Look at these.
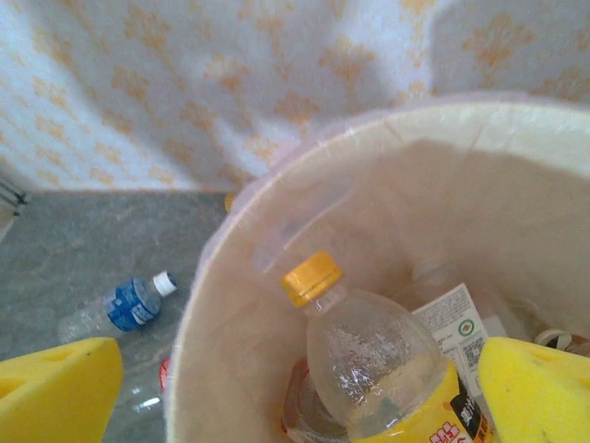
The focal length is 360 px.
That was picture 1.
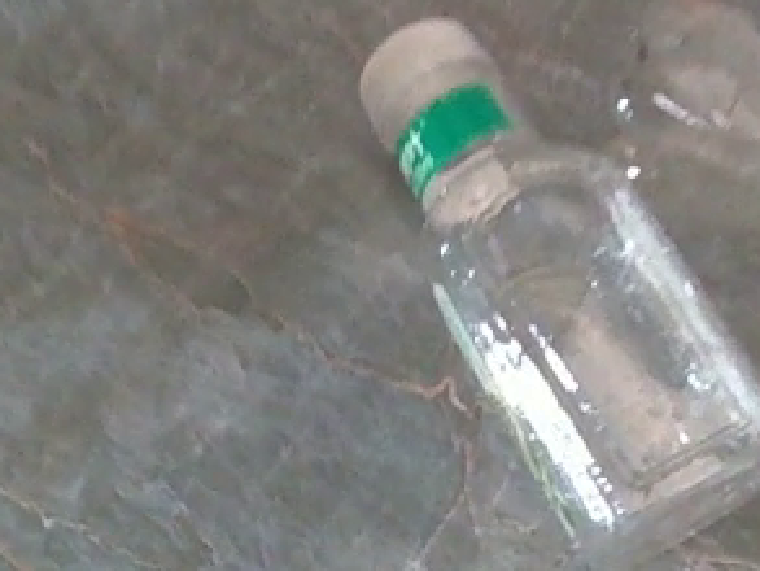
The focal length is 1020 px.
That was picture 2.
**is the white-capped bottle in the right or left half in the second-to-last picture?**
Left

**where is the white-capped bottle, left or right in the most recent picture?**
Right

